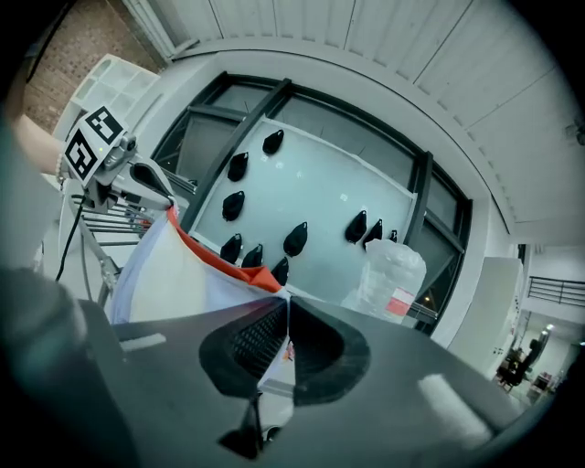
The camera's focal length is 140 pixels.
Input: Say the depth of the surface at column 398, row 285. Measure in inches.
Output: 17.1 inches or so.
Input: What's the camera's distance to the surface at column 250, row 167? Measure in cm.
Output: About 107.6 centimetres from the camera.
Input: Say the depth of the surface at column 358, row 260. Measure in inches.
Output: Its depth is about 39.5 inches.
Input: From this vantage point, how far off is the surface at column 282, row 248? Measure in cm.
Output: Depth: 102.8 centimetres.
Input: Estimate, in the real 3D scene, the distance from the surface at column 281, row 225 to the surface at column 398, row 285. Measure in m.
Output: Straight line: 0.803 metres.
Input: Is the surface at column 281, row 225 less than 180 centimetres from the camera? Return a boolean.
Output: true
